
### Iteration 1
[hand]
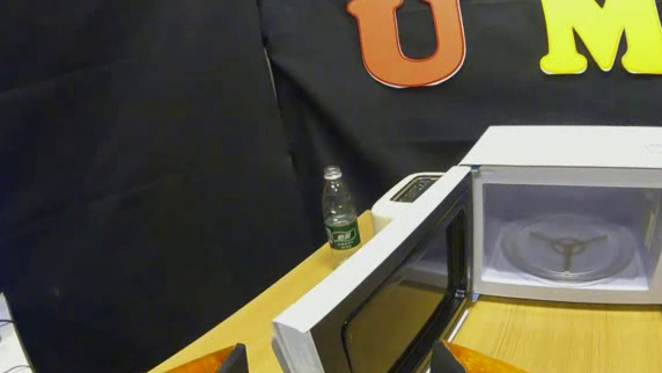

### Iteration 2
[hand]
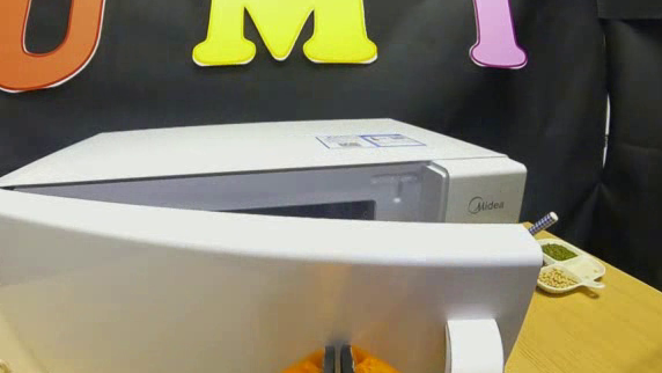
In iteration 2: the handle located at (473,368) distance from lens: 11.2 centimeters
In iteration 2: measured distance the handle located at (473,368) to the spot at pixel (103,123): 63.9 centimeters
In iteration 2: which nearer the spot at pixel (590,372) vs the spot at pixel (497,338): the spot at pixel (497,338)
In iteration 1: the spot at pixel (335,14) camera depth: 85.4 centimeters
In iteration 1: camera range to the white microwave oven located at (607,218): 54.3 centimeters
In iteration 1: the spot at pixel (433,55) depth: 78.2 centimeters
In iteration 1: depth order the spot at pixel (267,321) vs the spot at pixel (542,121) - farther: the spot at pixel (542,121)
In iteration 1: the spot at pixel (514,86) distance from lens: 72.1 centimeters
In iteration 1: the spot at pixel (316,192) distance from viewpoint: 105.3 centimeters
